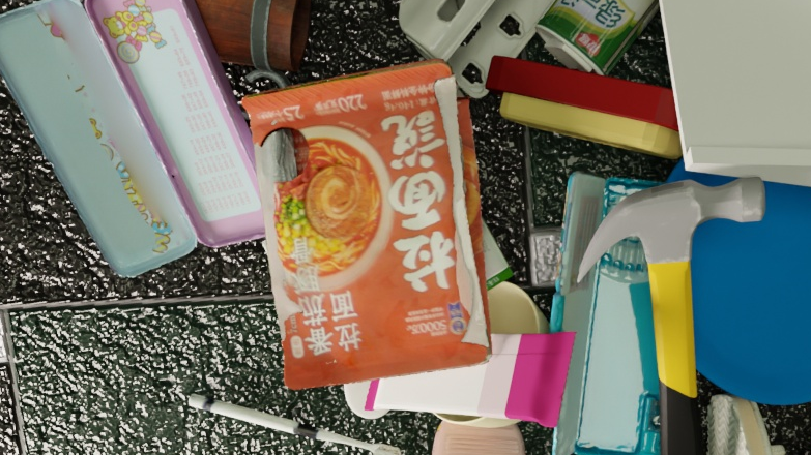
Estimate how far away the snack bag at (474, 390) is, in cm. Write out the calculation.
Edge pixels: (369, 381), (563, 394)
Physical size across the line of sight ≈ 14.6 cm
Size in the image = sqrt((563 - 369)^2 + (394 - 381)^2) = 194 px
Focal length ≈ 950 px
Distance = focal length * physical size / size in the image = 950 * 14.6 / 194 = 71.5 cm
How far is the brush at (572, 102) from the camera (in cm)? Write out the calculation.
Edge pixels: (487, 87), (677, 125)
Physical size across the line of sight ≈ 14.4 cm
Size in the image = sqrt((677 - 487)^2 + (125 - 87)^2) = 194 px
Distance = focal length * physical size / size in the image = 950 * 14.4 / 194 = 70.5 cm
